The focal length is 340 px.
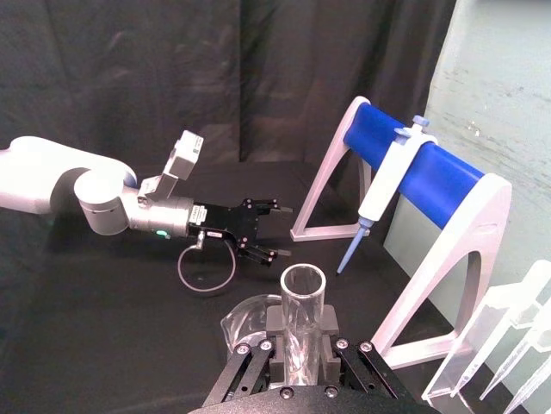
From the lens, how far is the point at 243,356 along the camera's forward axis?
129 mm

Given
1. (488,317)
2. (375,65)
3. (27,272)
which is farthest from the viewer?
(27,272)

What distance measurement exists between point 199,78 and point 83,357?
598 millimetres

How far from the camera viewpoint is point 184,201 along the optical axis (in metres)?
0.477

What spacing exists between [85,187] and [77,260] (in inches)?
6.85

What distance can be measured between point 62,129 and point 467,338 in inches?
34.01

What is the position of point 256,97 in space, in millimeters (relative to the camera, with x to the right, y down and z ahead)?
(-44, -274, 842)

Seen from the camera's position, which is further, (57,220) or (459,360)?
(57,220)

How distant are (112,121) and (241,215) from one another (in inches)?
19.07

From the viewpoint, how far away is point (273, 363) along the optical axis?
5.12 inches

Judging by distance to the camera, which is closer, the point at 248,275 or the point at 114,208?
the point at 114,208

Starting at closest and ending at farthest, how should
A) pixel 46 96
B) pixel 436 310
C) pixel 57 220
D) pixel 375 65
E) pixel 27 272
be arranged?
pixel 436 310
pixel 57 220
pixel 46 96
pixel 375 65
pixel 27 272

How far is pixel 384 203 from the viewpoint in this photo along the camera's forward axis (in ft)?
1.396

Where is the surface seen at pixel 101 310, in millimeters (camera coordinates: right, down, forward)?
(-242, 144, 469)

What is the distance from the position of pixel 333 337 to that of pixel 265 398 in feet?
0.179

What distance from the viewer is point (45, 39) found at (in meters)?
0.671

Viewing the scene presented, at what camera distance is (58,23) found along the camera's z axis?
2.174 ft

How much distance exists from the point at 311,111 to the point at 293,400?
0.856m

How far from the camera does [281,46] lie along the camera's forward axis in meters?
0.784

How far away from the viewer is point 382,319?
1.701ft

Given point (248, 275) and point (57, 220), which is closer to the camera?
point (248, 275)

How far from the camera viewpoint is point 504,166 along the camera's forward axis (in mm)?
709

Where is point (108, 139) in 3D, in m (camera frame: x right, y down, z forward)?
(-0.397, -0.162, 0.803)
